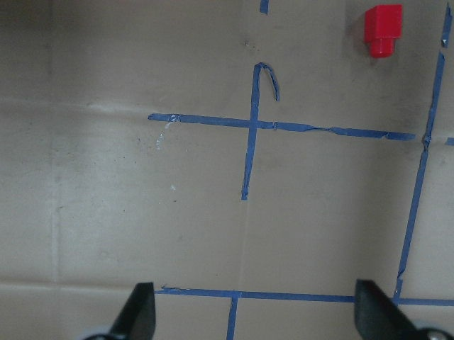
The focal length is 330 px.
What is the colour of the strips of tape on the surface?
The strips of tape are blue.
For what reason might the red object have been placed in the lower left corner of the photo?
It is at the upper right.
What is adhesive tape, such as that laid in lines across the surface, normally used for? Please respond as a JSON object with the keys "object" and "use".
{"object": "adhesive tape", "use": "sticking to surfaces in order to mark, mask or hold things"}
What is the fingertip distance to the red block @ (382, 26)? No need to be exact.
Around 360 millimetres, I'd say.
